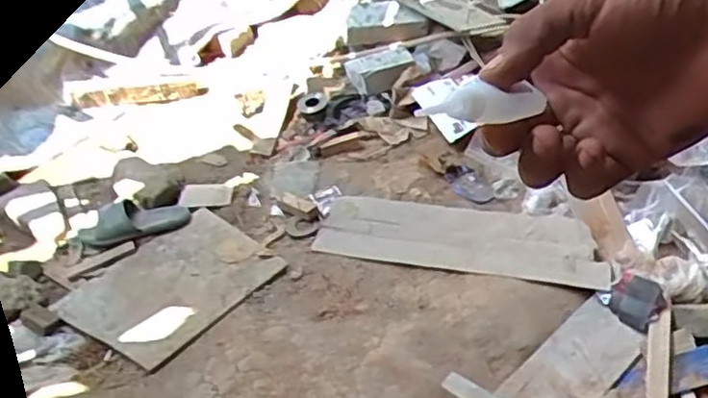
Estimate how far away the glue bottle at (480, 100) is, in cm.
33.1
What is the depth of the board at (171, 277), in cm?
138.3
